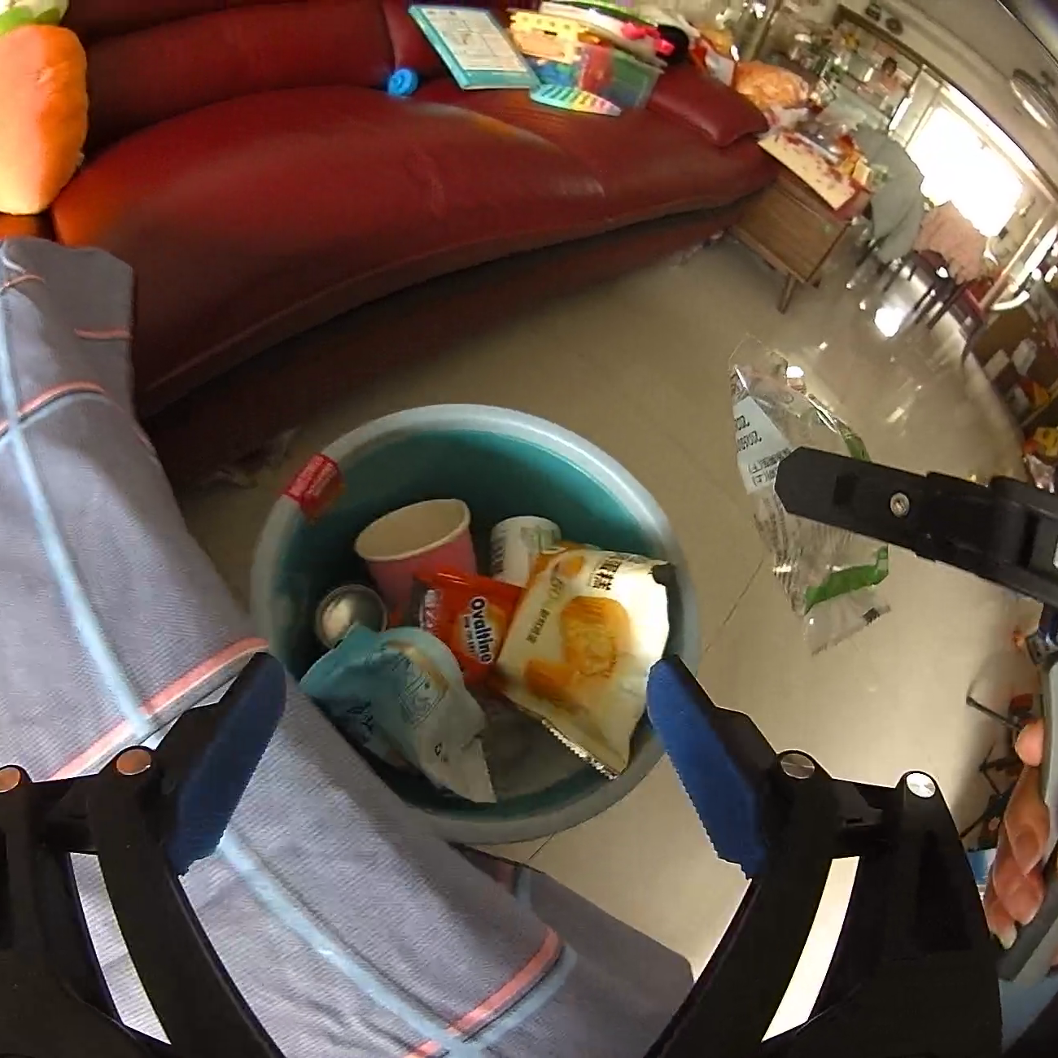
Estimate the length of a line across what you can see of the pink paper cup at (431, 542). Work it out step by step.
Real span ≈ 6.3 cm
Endpoints: (370, 573), (470, 523)
Apparent span = √((470 − 370)² + (573 − 523)²) = 112 px
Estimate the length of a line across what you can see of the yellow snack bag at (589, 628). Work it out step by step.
Real span ≈ 9.8 cm
Endpoints: (555, 733), (614, 552)
Apparent span = √((614 − 555)² + (733 − 552)²) = 190 px
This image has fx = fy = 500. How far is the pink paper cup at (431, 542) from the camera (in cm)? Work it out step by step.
Distance from the camera = focal length × real span ÷ apparent span = 500 × 6.3 ÷ 112 = 28.1 cm
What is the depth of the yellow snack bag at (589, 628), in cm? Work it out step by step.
Distance from the camera = focal length × real span ÷ apparent span = 500 × 9.8 ÷ 190 = 25.8 cm
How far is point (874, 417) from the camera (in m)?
1.200
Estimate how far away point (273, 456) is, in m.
0.704
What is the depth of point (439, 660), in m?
0.230
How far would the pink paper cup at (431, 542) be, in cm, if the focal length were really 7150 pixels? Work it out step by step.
Distance from the camera = focal length × real span ÷ apparent span = 7150 × 6.3 ÷ 112 = 402.2 cm
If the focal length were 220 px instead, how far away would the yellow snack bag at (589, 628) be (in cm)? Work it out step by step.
Distance from the camera = focal length × real span ÷ apparent span = 220 × 9.8 ÷ 190 = 11.3 cm
